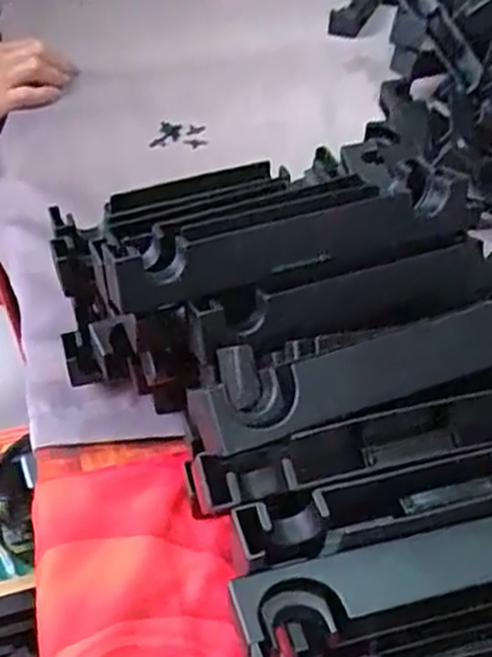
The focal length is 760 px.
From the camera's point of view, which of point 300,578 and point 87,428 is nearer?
point 300,578

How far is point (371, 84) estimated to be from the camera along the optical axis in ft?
2.530

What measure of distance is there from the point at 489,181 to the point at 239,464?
0.412 meters

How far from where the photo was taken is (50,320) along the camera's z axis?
558 millimetres

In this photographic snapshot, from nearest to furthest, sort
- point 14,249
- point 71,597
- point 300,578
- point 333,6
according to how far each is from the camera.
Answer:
point 300,578, point 71,597, point 14,249, point 333,6

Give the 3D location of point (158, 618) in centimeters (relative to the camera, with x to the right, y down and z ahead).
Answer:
(-4.8, 16.0, 40.0)

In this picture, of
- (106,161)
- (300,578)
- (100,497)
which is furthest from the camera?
(106,161)

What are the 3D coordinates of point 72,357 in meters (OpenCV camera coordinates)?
(-0.113, 0.020, 0.491)

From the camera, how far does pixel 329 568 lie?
299 millimetres

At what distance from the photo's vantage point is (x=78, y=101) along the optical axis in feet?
2.564

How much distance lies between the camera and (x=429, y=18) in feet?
2.472

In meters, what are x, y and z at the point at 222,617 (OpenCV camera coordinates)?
(-0.013, 0.161, 0.408)

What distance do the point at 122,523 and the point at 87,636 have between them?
0.235 ft

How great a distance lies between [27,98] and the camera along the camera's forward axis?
0.798 m

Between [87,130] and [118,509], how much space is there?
0.436m

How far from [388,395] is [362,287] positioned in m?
0.077

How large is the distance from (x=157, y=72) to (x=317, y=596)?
0.705 metres

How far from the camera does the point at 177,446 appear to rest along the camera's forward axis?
484 millimetres

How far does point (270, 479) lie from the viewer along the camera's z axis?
0.329 meters

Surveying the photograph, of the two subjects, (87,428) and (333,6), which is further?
(333,6)

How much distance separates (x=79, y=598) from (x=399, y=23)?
591 mm

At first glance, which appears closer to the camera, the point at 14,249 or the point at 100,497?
the point at 100,497

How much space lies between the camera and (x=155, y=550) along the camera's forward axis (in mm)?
429
